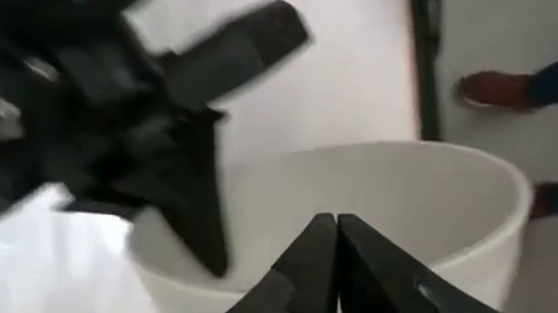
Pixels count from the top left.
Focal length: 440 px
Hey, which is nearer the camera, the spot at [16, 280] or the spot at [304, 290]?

The spot at [304, 290].

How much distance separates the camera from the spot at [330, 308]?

0.066 m.

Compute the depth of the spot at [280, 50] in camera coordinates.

0.176 m.

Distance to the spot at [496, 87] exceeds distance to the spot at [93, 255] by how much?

0.756 m.

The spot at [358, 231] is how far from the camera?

0.093 m.

